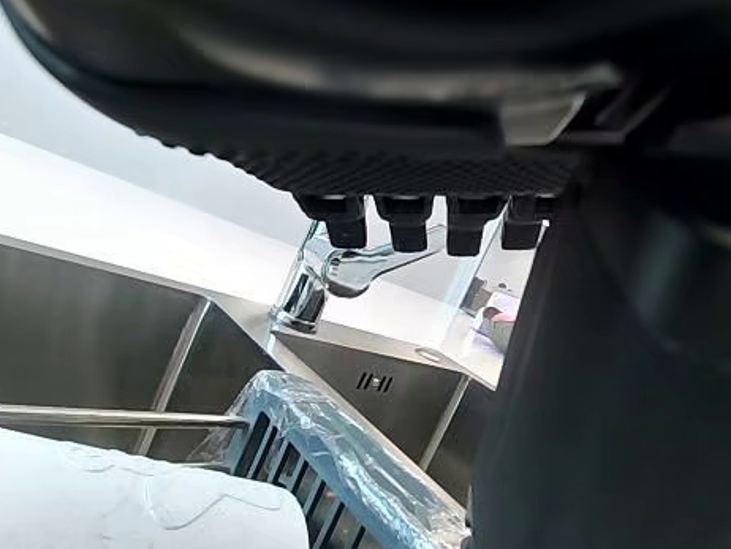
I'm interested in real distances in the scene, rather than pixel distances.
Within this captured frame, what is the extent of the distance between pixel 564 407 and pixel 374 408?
475 mm

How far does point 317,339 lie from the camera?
43.8cm

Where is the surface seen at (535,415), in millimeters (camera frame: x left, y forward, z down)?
(-22, 56, 18)

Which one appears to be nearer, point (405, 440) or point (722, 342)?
point (722, 342)

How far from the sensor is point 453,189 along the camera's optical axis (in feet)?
0.243

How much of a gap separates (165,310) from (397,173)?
1.207ft

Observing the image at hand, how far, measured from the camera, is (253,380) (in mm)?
284

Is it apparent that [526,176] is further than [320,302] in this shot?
No

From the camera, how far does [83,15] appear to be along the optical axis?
0.049 meters

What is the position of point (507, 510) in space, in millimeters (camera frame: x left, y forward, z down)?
(-19, 61, 33)

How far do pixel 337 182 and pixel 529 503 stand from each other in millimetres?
54

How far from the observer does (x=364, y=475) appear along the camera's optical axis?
0.698ft

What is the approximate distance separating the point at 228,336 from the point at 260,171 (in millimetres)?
341

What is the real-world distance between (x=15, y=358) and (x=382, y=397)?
313 millimetres

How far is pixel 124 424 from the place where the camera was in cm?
23.1

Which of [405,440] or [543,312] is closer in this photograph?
[543,312]

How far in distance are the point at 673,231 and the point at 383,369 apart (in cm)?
47.3

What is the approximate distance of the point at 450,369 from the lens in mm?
576

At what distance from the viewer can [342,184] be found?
76mm

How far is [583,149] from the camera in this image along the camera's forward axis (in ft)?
0.175

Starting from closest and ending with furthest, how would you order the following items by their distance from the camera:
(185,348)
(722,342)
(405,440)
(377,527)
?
(722,342), (377,527), (185,348), (405,440)

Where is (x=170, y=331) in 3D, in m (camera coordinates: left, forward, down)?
(0.155, 0.399, 0.047)

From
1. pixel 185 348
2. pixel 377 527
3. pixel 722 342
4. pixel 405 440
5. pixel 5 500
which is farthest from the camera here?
pixel 405 440
